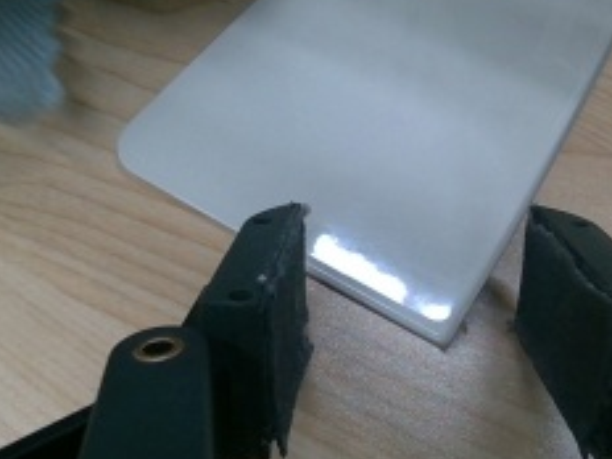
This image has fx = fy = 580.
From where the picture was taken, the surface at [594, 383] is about 7cm away.
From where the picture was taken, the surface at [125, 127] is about 14cm away.
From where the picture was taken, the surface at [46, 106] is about 14cm away.
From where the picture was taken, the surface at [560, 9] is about 15cm away.
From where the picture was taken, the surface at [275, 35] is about 15cm away.
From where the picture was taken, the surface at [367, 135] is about 13cm away.
